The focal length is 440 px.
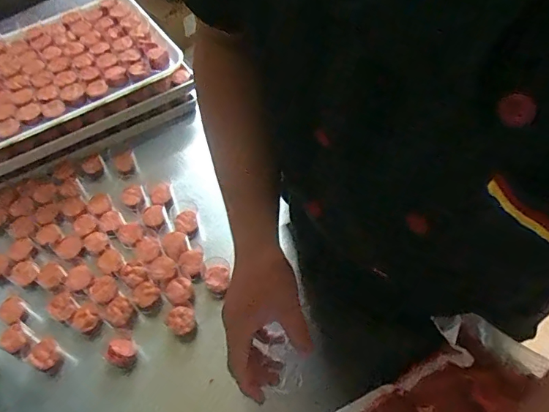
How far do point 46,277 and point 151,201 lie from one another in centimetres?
20.2

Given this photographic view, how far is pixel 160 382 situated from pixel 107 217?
27.3 centimetres

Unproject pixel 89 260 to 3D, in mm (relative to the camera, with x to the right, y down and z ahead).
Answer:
(-294, 87, 676)

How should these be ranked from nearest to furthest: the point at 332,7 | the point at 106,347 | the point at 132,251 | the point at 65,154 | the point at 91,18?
the point at 332,7
the point at 106,347
the point at 132,251
the point at 65,154
the point at 91,18

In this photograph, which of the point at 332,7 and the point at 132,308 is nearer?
the point at 332,7

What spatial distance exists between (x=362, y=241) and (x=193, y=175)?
49.1 centimetres

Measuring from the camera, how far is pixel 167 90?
823mm

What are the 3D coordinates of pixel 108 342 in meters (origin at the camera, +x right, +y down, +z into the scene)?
(-0.238, 0.195, 0.615)

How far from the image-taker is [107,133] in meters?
0.79

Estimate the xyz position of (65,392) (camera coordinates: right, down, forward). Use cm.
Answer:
(-29.4, 26.2, 59.9)

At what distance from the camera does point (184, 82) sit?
83.6 centimetres

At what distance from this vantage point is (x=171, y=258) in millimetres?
669

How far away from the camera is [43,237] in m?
0.69

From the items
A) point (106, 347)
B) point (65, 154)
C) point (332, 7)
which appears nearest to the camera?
point (332, 7)

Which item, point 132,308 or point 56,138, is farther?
point 56,138

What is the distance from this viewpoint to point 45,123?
0.72 meters

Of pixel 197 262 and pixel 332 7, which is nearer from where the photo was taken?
pixel 332 7

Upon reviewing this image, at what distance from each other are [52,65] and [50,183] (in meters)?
0.22

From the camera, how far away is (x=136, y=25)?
84.3 centimetres

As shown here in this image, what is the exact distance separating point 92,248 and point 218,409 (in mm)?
307

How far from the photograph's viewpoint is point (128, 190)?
0.74 m

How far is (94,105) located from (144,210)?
215mm

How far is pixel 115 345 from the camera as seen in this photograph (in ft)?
1.94
